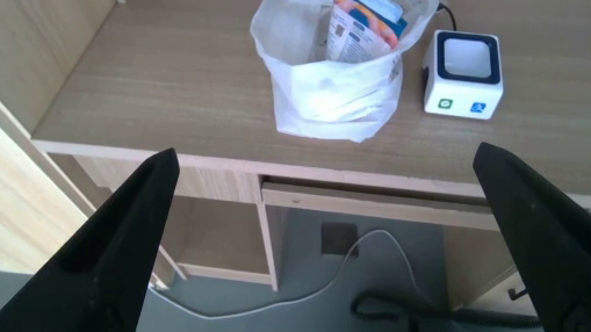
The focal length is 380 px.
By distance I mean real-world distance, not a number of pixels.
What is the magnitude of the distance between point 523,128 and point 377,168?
21.6 cm

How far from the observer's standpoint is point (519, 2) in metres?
0.687

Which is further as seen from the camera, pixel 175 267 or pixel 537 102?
pixel 175 267

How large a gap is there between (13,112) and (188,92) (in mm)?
218

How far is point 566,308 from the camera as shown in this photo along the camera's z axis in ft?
0.283

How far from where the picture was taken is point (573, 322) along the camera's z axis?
0.275 feet

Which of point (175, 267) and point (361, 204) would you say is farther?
point (175, 267)

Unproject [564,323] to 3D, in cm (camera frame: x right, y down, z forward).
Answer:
(6.1, 3.5, 8.7)

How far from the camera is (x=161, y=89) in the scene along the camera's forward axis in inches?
21.87

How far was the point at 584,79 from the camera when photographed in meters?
0.581

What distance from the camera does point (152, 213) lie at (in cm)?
10.6

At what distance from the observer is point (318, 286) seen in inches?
41.79

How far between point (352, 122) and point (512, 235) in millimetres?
361

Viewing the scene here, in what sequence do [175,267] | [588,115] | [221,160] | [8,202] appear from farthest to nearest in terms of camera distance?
[175,267], [8,202], [588,115], [221,160]

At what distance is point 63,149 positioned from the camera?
1.663 feet

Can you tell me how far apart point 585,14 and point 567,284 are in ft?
2.570

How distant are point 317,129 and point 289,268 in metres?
0.710

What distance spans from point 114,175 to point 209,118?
18.2 cm

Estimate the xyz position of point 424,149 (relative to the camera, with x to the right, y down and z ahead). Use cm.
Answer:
(16.6, -2.1, 50.1)

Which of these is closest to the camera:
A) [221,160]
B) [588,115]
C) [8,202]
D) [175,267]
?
[221,160]

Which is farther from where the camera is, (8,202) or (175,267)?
(175,267)

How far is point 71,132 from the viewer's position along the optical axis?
50.9 centimetres

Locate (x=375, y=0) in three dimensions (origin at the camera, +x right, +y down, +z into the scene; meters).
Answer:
(0.089, -0.184, 0.434)
